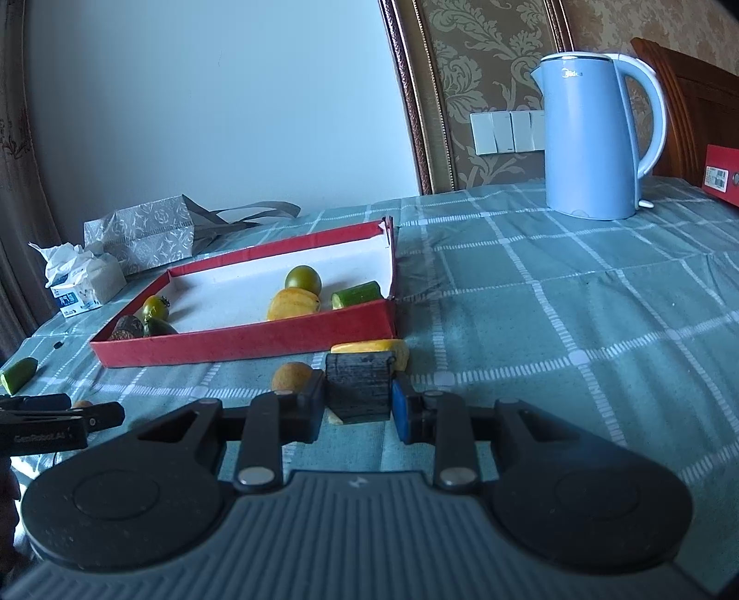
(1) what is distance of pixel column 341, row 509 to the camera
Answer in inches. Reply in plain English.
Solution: About 1.9 in from the camera.
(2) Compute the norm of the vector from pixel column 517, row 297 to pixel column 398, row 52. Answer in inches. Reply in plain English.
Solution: Roughly 22.2 in.
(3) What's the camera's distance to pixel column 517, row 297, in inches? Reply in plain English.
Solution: Pixel column 517, row 297 sits about 10.4 in away.
